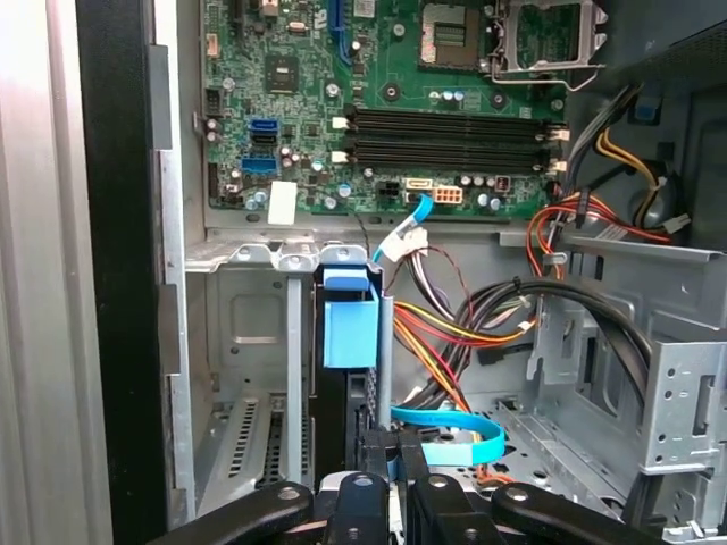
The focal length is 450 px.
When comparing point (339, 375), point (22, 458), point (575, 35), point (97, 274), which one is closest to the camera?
point (97, 274)

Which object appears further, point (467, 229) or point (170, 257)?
point (467, 229)

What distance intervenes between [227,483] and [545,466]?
0.187 m

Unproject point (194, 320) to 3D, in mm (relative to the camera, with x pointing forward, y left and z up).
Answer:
(279, 105, -26)

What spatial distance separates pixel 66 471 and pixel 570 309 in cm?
37.6

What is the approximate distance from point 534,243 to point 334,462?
0.715 ft

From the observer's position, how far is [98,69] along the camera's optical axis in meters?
0.132

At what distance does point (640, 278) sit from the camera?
9.61 inches

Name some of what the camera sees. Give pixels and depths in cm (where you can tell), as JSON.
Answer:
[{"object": "disk", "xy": [349, 323], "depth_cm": 17.3}, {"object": "green motherboard", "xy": [375, 115], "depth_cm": 29.2}, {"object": "flat blue data cable", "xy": [490, 447]}]

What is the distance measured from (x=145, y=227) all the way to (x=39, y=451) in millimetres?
283

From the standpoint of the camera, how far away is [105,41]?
13.1 centimetres

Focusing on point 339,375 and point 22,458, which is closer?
point 339,375

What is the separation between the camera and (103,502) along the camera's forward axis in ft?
1.095

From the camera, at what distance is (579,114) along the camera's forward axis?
0.326m

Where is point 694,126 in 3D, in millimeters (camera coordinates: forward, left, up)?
(333, -248, 114)

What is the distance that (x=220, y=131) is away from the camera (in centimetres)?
28.3

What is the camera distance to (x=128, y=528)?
0.510ft

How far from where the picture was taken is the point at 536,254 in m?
0.324
